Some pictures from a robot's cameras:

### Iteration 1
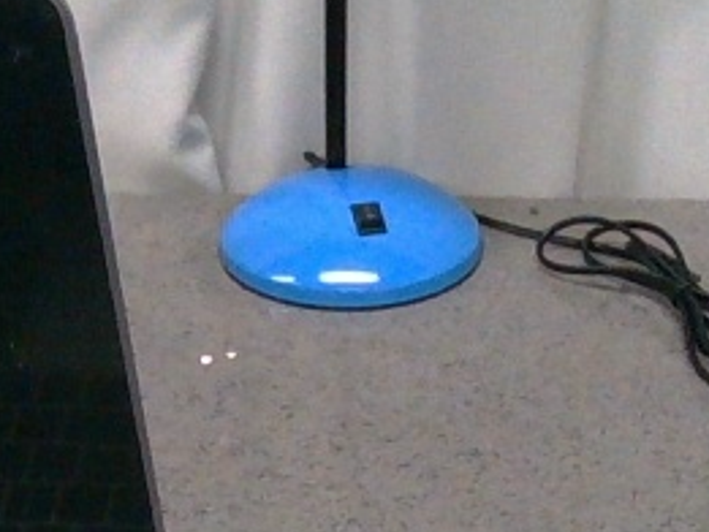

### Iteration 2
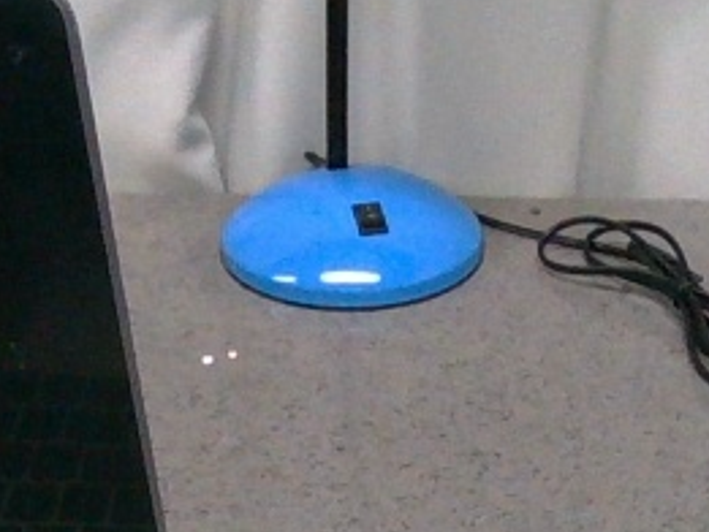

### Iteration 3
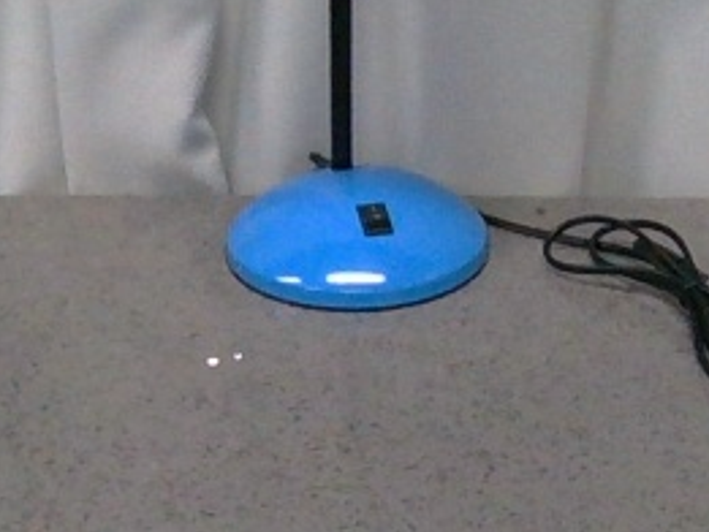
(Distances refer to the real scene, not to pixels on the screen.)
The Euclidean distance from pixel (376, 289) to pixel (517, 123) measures 169 millimetres.
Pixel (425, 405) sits 464 millimetres from the camera.
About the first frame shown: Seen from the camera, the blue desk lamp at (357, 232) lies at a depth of 561 millimetres.
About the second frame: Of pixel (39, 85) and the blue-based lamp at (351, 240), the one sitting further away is the blue-based lamp at (351, 240).
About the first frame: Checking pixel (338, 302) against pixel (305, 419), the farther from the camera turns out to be pixel (338, 302).
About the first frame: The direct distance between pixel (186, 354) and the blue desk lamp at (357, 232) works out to 114 millimetres.
